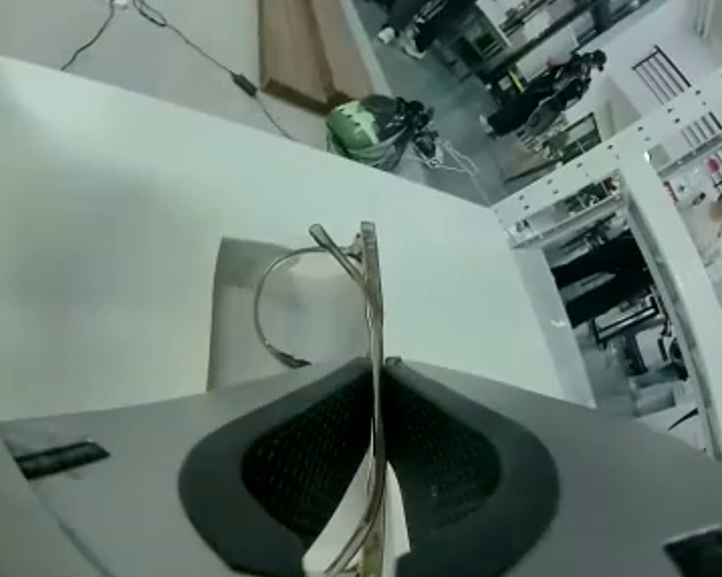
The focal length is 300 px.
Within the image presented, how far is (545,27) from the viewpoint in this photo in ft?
9.84

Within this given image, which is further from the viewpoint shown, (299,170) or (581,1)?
(581,1)

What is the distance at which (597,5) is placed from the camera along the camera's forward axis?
2473 millimetres

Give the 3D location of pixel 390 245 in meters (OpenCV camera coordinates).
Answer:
(0.027, -0.039, 0.279)

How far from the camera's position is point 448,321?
302 millimetres

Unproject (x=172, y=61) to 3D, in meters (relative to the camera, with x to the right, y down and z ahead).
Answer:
(-0.853, -0.917, 0.967)

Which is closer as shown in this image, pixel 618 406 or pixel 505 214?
pixel 505 214

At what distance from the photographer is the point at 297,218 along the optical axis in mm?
215

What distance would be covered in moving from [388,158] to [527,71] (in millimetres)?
4536

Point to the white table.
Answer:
(41, 216)

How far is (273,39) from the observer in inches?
50.35

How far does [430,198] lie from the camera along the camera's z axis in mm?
361

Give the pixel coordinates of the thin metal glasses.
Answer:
(368,293)

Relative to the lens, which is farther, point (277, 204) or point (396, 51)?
point (396, 51)

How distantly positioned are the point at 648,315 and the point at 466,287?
12.188 ft

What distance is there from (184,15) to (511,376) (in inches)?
75.62

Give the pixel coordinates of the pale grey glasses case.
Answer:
(234, 293)

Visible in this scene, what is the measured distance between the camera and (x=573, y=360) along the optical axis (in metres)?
0.86

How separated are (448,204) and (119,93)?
373 mm

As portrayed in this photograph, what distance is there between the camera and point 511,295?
431 millimetres
